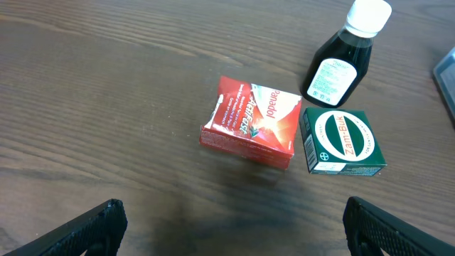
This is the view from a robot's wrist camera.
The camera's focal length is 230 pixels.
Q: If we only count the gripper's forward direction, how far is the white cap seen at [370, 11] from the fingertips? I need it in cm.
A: 13.9 cm
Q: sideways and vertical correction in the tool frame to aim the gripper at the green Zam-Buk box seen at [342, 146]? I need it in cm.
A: 10.5 cm to the right; 3.5 cm down
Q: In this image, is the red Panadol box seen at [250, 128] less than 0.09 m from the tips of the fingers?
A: Nope
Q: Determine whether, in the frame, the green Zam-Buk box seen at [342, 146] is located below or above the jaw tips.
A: Above
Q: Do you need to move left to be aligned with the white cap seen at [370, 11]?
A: Nope
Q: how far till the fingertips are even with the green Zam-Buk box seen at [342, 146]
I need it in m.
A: 0.112 m
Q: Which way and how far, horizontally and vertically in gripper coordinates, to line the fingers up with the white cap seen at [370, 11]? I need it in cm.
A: 11.6 cm to the right; 7.6 cm up
